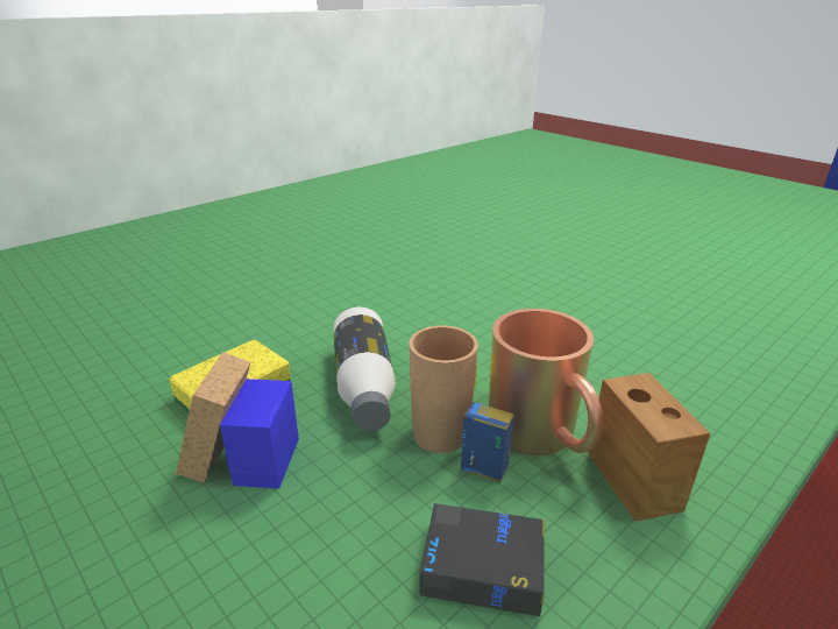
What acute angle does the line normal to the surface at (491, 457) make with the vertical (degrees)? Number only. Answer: 90
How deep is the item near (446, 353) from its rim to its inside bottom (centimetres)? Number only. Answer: 8.2
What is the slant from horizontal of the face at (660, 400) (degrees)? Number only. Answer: 0
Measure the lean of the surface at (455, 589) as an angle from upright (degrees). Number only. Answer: 0
